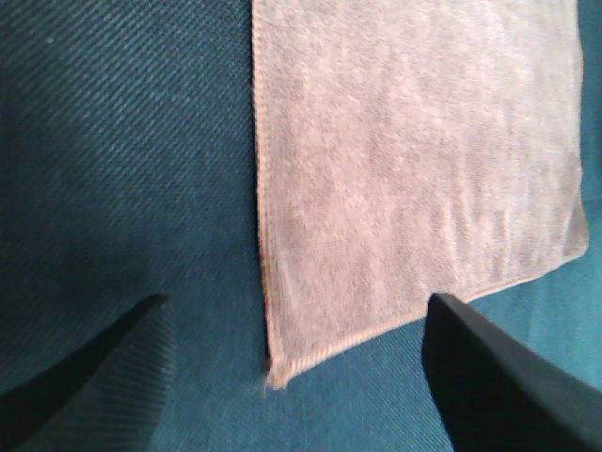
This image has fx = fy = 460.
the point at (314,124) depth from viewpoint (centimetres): 18.3
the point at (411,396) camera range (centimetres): 23.2
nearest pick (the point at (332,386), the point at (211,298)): point at (211,298)
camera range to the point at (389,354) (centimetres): 21.9
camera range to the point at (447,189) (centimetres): 24.8
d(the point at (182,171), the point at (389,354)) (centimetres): 13.5
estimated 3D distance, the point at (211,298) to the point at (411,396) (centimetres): 13.2
